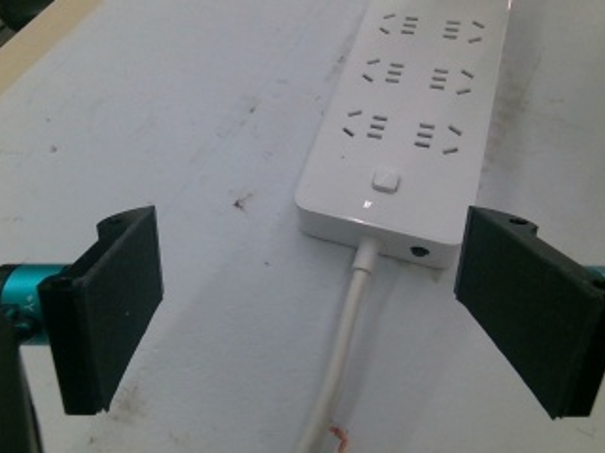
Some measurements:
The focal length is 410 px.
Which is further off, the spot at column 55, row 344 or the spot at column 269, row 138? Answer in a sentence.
When the spot at column 55, row 344 and the spot at column 269, row 138 are compared by camera distance, the farther is the spot at column 269, row 138.
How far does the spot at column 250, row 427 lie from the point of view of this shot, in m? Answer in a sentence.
From the viewpoint of this photo, the spot at column 250, row 427 is 0.191 meters away.
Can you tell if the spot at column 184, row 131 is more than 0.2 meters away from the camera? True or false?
true
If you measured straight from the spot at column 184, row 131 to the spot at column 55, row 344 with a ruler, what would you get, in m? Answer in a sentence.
The direct distance between the spot at column 184, row 131 and the spot at column 55, row 344 works out to 0.234 meters.
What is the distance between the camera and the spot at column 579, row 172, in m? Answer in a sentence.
The picture puts the spot at column 579, row 172 at a depth of 0.238 meters.
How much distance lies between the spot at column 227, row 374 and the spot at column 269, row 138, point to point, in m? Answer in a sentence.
The distance from the spot at column 227, row 374 to the spot at column 269, row 138 is 0.150 meters.
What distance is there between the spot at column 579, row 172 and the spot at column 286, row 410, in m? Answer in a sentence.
The segment joining the spot at column 579, row 172 and the spot at column 286, row 410 has a length of 0.204 meters.
